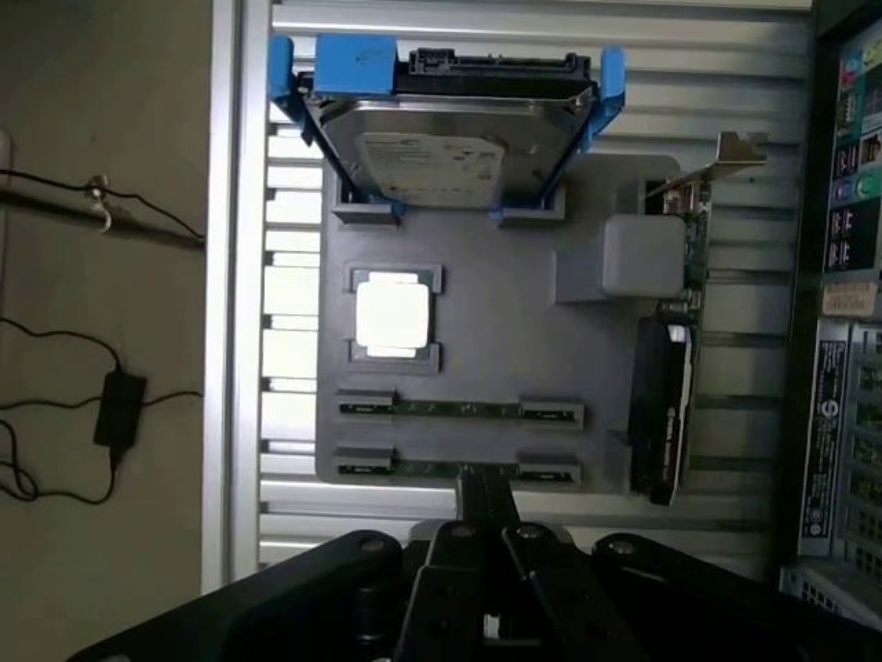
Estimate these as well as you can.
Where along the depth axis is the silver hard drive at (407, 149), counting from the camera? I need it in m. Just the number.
0.222
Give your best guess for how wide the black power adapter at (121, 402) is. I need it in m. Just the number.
0.091
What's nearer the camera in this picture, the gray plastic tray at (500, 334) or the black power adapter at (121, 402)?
gray plastic tray
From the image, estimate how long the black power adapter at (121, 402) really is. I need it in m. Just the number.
0.198
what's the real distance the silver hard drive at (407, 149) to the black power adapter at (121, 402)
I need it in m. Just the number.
1.216
